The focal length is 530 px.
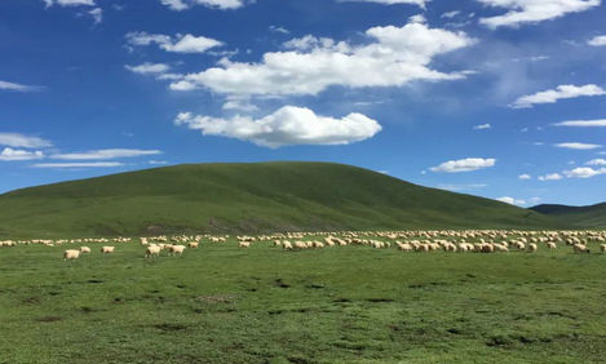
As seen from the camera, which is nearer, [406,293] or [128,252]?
[406,293]

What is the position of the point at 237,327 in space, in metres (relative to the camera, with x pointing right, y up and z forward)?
(-3.12, -6.81, 24.94)

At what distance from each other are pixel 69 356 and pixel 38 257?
4832 cm

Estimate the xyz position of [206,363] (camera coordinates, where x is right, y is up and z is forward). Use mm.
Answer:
(-3527, -6562, 19209)

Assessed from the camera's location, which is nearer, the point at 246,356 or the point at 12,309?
the point at 246,356

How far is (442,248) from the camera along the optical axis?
71664mm

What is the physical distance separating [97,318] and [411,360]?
16.4 m

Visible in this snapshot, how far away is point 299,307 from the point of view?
2974cm

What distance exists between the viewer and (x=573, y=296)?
109 feet

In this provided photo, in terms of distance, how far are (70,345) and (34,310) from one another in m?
9.45

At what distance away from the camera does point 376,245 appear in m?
77.3

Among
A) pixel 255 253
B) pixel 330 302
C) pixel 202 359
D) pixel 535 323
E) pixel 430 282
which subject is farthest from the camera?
pixel 255 253

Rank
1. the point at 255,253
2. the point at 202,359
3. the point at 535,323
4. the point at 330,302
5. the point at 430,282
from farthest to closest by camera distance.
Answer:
the point at 255,253
the point at 430,282
the point at 330,302
the point at 535,323
the point at 202,359

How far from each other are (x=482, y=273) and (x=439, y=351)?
2530cm

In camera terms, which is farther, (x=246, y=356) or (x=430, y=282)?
(x=430, y=282)

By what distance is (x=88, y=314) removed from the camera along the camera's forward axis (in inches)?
1115

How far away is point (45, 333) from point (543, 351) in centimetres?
2069

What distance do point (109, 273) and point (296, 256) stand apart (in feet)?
73.7

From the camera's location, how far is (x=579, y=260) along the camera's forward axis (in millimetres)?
54738

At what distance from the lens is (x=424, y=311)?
2848 centimetres

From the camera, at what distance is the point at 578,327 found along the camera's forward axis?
24.7 metres

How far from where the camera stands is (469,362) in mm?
19236

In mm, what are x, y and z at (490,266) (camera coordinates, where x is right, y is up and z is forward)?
(16184, -7327, 47645)
